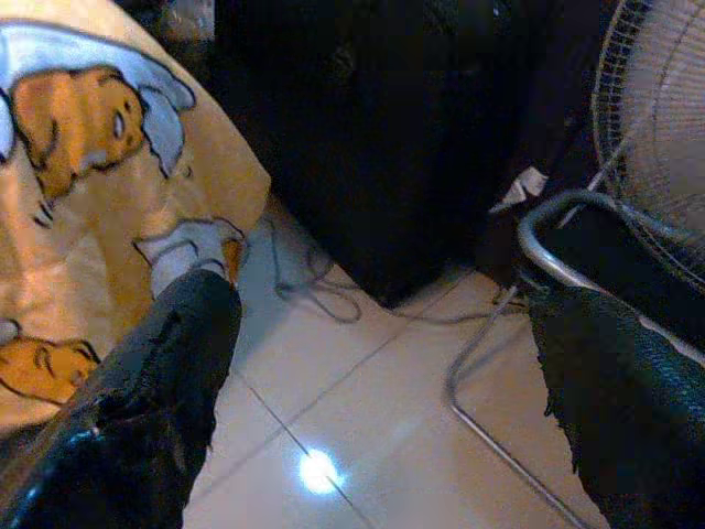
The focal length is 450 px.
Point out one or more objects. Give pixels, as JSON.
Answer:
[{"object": "grey cable", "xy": [315, 288]}]

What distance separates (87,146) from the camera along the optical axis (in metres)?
0.48

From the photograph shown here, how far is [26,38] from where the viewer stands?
43.1 centimetres

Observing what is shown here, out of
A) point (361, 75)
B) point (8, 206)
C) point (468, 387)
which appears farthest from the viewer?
point (468, 387)

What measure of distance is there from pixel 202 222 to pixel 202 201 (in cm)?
3.2

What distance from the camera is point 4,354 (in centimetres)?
51.3

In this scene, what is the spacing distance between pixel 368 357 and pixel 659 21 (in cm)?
67.7

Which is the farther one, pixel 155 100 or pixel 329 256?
pixel 329 256

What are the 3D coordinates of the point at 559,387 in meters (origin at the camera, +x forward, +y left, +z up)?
(0.087, -0.040, -0.025)

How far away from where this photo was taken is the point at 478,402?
845mm

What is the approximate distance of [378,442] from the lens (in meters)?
0.78

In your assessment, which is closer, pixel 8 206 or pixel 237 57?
pixel 8 206

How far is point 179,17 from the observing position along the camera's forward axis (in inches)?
43.41

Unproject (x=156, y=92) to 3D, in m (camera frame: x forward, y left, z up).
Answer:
(0.526, 0.232, 0.198)

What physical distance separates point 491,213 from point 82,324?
0.72 m

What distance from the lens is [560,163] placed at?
29.19 inches

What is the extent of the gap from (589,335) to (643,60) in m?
0.49

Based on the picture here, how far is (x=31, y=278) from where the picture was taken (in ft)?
1.56
